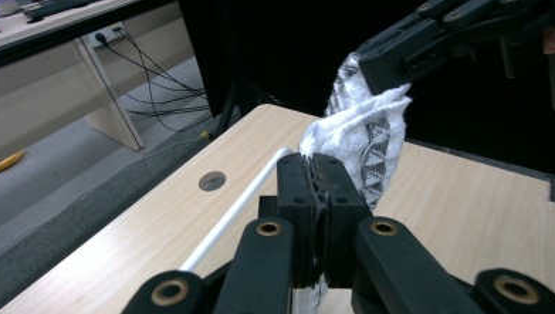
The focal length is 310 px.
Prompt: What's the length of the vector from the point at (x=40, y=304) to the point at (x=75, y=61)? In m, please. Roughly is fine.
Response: approximately 1.26 metres

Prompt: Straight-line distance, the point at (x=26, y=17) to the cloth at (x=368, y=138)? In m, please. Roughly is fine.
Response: approximately 1.76 metres

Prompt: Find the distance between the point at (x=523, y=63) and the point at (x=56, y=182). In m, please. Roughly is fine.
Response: approximately 1.94 metres

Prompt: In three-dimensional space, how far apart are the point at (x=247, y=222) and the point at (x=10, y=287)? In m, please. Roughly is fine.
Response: approximately 1.24 metres

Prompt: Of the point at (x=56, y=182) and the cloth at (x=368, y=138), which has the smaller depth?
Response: the cloth at (x=368, y=138)

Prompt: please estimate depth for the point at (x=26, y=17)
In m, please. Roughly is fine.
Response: approximately 1.34 metres

